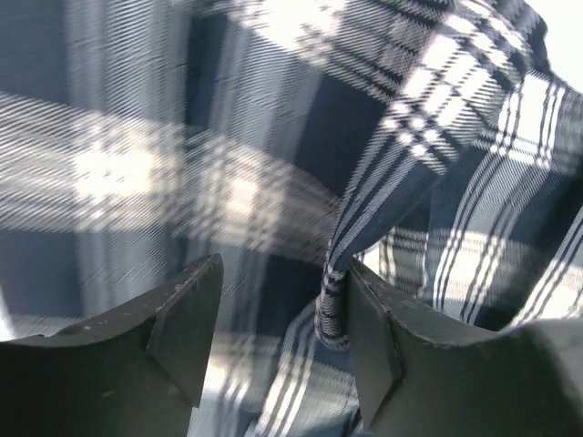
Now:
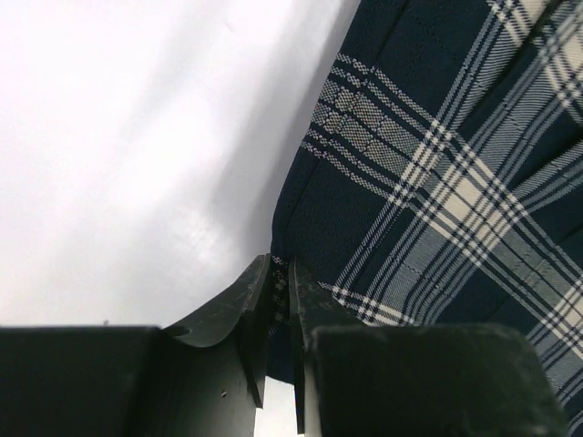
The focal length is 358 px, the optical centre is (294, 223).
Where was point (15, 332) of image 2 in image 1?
on the gripper
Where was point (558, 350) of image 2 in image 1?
out of view
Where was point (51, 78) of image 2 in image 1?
out of view
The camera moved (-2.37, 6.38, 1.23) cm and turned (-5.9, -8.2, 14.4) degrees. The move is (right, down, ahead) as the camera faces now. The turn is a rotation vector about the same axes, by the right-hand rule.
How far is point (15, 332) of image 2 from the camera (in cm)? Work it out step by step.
Same point in image 1: it moves with the camera, so can't triangulate
Depth ≈ 3.4 cm
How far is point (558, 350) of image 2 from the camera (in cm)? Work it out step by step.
Same point in image 1: out of view, so can't triangulate
Depth ≈ 18.6 cm
